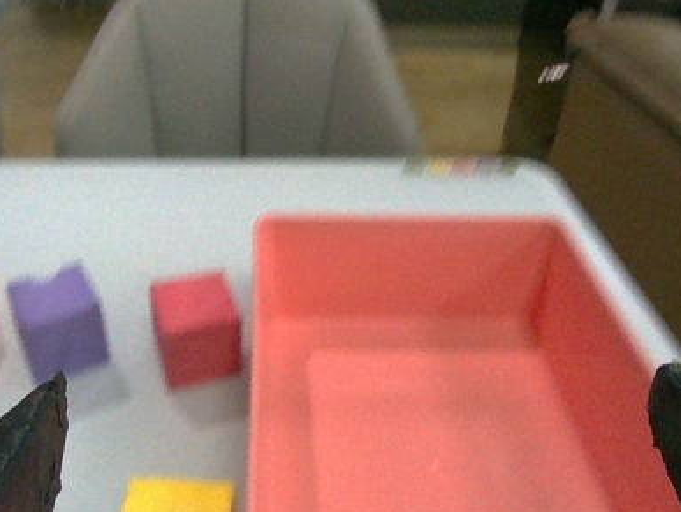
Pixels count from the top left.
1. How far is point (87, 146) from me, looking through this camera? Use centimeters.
88.0 centimeters.
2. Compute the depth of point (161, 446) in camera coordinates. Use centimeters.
48.8 centimeters.
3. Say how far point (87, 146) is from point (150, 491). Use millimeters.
609 millimeters.
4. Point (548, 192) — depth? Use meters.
0.816 meters.
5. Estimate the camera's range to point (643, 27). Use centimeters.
154.6 centimeters.
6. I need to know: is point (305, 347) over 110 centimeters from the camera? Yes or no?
No.
